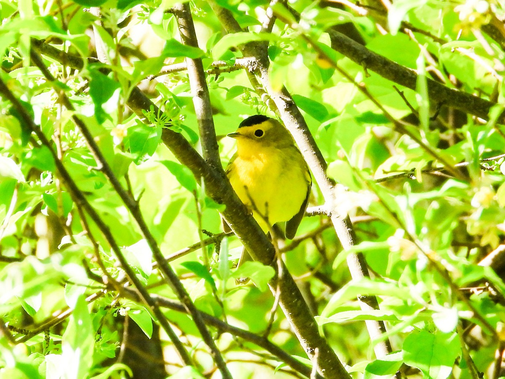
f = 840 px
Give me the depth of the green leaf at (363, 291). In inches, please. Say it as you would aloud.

seventeen inches

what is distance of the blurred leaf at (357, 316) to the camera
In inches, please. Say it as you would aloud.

nineteen inches

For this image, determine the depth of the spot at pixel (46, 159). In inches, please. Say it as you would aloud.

sixteen inches

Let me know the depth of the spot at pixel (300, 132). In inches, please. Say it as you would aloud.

twenty-five inches

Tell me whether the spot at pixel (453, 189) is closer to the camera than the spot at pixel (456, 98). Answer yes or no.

yes

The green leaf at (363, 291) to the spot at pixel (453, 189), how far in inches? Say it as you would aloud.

three inches

